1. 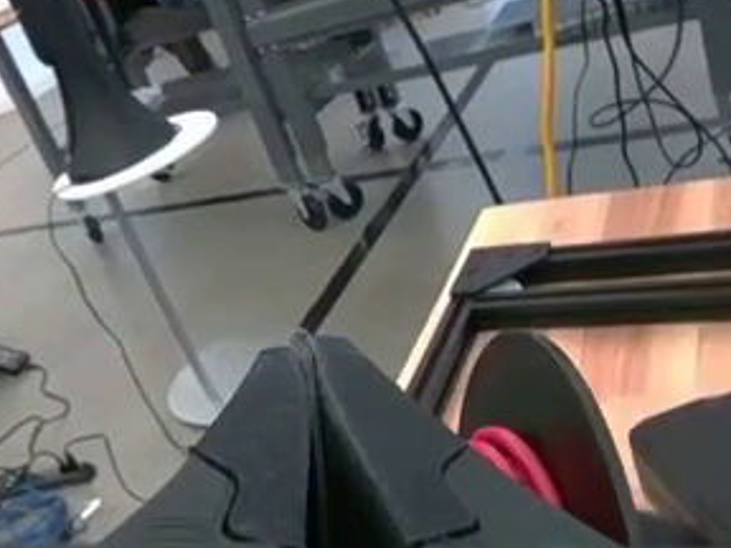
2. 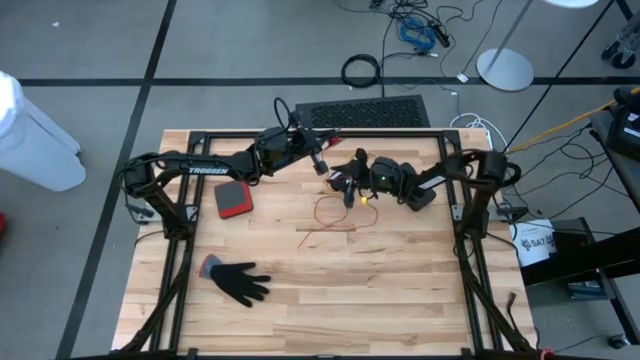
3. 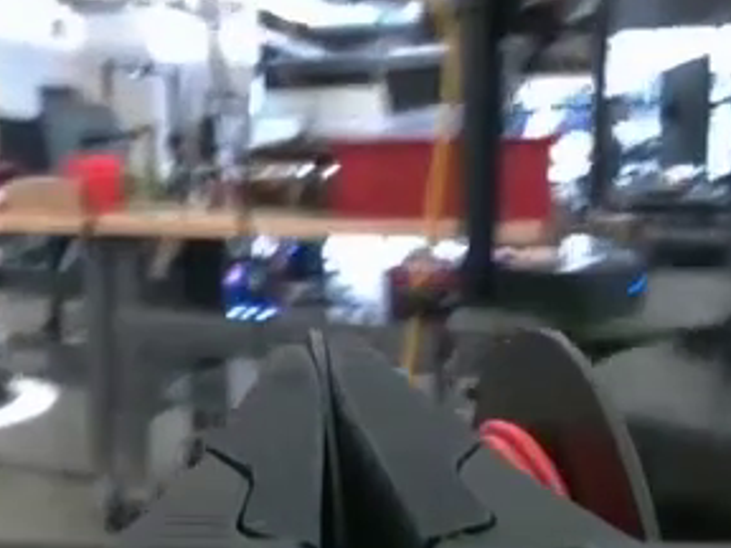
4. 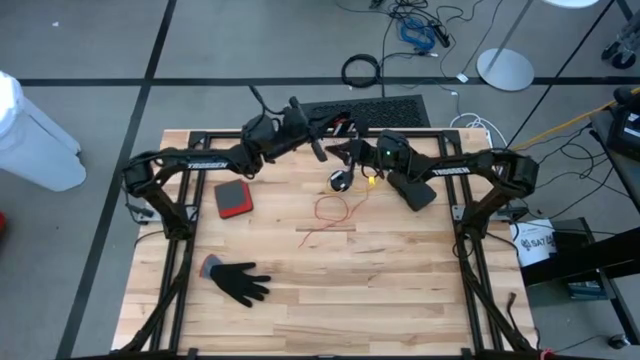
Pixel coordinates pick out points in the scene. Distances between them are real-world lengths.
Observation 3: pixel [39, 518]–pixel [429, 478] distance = 2.79 metres
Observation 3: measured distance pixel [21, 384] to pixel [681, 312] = 1.44 metres
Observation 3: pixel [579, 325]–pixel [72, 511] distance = 2.23 metres
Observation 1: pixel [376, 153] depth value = 3.03 metres
